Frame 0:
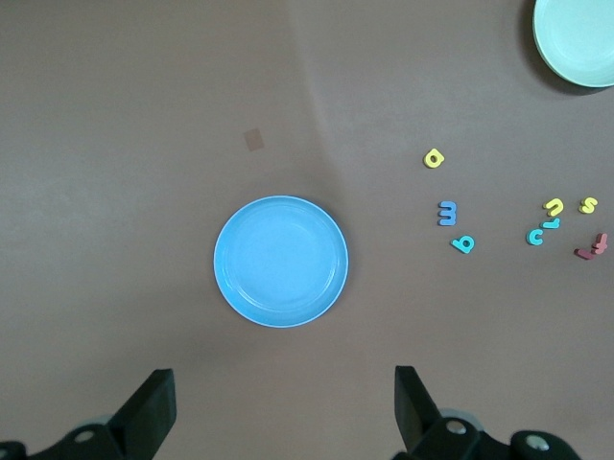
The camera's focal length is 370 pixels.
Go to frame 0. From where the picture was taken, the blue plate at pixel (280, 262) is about 0.569 metres away.
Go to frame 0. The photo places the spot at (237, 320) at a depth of 0.579 metres.
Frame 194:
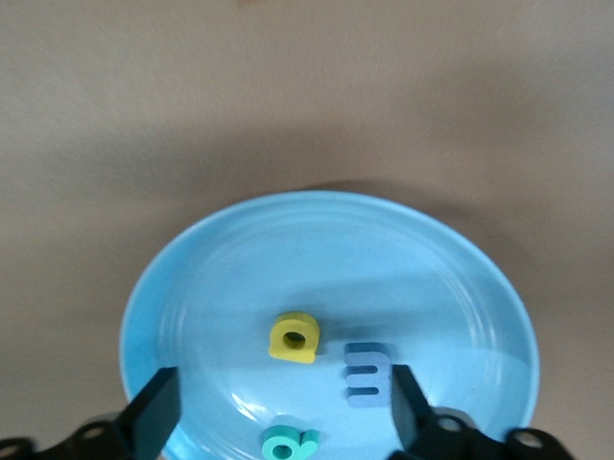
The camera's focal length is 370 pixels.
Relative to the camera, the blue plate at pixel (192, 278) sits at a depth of 0.179 metres.
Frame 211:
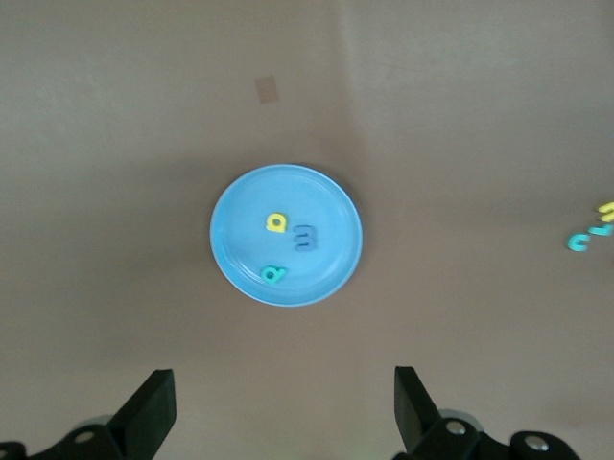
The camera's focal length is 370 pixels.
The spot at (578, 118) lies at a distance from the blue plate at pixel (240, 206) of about 0.438 metres.
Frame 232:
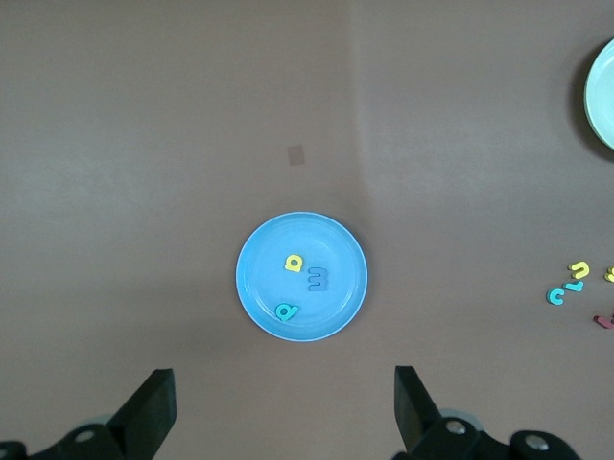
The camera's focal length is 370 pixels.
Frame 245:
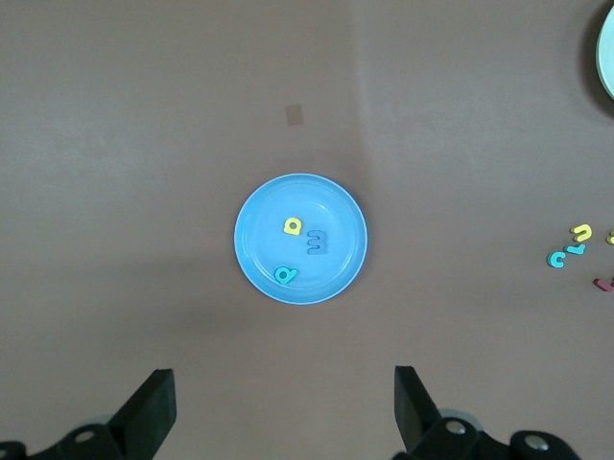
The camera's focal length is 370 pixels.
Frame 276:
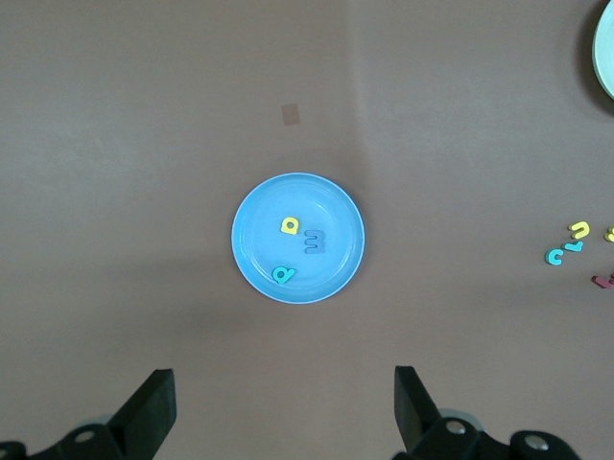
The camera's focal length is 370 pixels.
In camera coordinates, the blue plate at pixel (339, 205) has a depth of 0.563 metres.
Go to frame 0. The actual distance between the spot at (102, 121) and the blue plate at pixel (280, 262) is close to 0.335 metres.
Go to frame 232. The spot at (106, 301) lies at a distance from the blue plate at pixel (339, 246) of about 0.381 metres.
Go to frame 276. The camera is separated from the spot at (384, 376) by 0.603 metres.
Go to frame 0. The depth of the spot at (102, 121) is 0.541 metres.
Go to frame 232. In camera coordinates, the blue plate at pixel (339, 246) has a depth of 0.575 metres.
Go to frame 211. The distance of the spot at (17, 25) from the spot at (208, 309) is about 0.417 metres.
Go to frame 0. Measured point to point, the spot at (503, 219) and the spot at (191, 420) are 0.588 metres apart.
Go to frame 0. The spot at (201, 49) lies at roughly 0.535 metres from the camera.
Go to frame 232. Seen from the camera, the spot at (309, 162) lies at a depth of 0.572 metres.
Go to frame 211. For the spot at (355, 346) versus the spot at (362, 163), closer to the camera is the spot at (362, 163).
